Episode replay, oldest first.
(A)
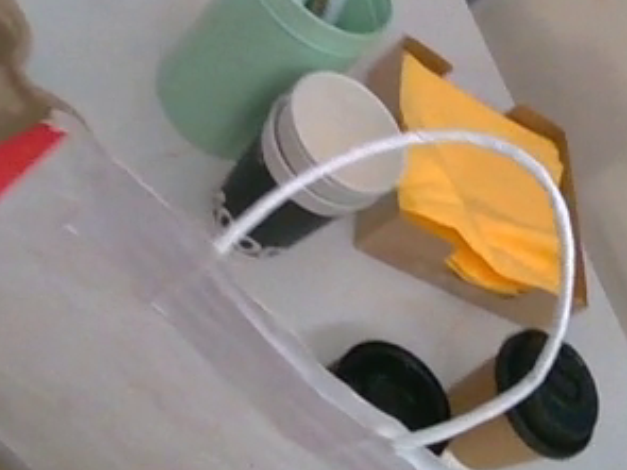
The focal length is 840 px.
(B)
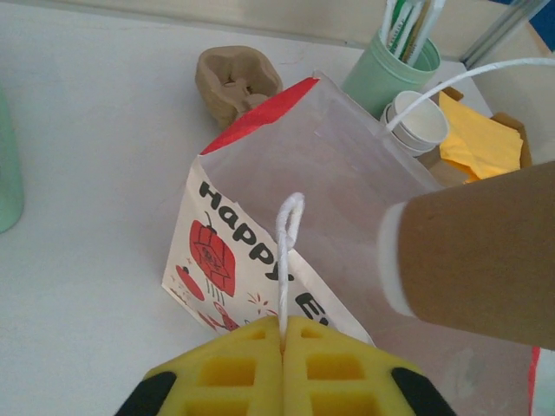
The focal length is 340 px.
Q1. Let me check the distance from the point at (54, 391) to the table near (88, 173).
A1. 23.2 centimetres

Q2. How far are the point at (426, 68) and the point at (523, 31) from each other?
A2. 46.0 centimetres

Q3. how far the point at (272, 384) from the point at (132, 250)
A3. 36.5 centimetres

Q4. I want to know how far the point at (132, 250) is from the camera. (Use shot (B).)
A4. 38.5 centimetres

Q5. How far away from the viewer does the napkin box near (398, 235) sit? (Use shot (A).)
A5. 64.6 centimetres

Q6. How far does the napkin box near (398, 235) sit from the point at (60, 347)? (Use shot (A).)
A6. 36.1 centimetres

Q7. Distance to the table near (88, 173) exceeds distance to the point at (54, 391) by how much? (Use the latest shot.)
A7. 9.9 centimetres

